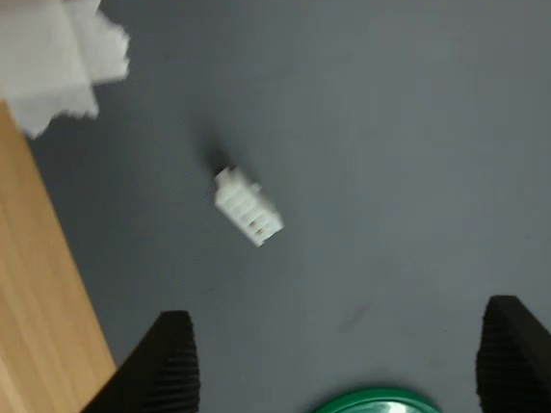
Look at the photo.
Splitting the picture with one vertical line so the white terminal and the green lid land on different sides, which side gets the white terminal: left or right?
=> Left
If the green lid is dragged toward the white terminal, which side of the green lid trails, right or left?
=> Right
With y pointing up, when moving the mouse from the white terminal to the green lid, is the vertical offset positive or negative?
=> Negative
With focus locked on the white terminal, does the green lid sit in front of the focus or behind the focus?
=> In front of the focus
Reading the image from its top edge downward, does the white terminal come after the green lid?
=> No
Would the green lid need a longer hook than the white terminal to pull it in to the camera?
=> No
